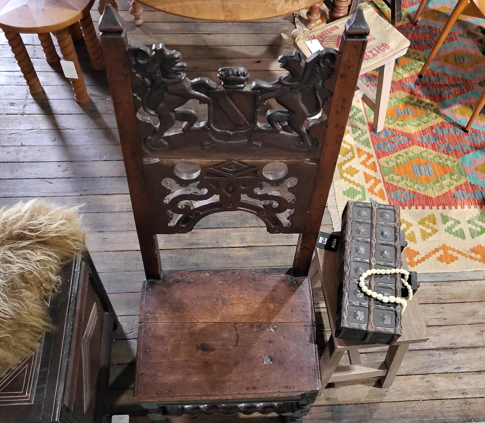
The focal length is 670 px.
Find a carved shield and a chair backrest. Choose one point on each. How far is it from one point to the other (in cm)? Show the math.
Carved shield: pixel (232, 115), depth ≈ 128.0 cm
Chair backrest: pixel (229, 137), depth ≈ 132.6 cm
Gap across the image ≈ 3.9 cm
Depth gap = 132.6 - 128.0 = 4.6 cm
Straight-line distance = sqrt(gap across the image^2 + depth gap^2) = sqrt(3.9^2 + 4.6^2) = 6.0 cm
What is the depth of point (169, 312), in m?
1.671
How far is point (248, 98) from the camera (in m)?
1.256
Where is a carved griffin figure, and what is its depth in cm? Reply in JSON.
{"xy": [165, 87], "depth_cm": 123.6}
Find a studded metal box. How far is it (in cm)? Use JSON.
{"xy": [360, 257], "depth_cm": 172.9}
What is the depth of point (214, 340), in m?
1.635
